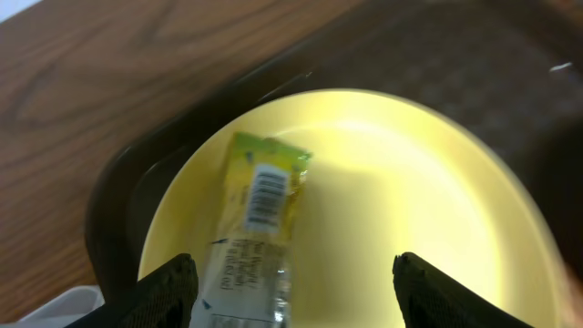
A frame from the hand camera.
What is the remaining forward travel for the fingers to reach the yellow plate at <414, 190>, in cm? No need to be exact. Just the number.
7
How far must I translate sideways so my jaws align with the yellow plate, in cm? No need to be exact.
right 7
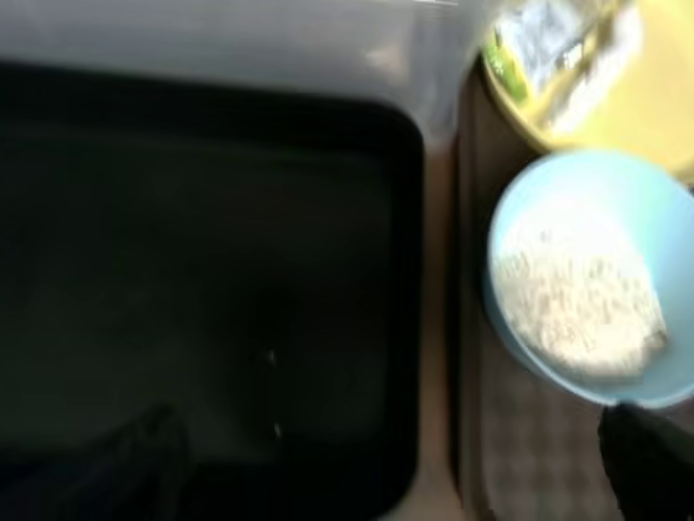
What is the remaining forward travel for the fingers to reach the brown tray at <531, 475>, in cm? No need to be exact. Just the number.
8
How far must I translate sideways so my jaws align with the light blue bowl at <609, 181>, in cm? No need to be exact.
right 11
